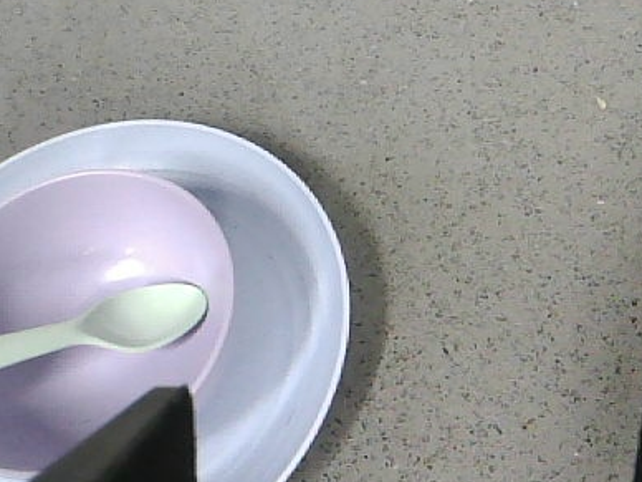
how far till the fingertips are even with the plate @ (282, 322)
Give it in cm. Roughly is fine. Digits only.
23

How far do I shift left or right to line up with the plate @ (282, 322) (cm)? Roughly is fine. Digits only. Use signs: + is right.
-6

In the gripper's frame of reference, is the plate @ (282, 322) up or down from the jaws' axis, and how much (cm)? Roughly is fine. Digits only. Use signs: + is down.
9

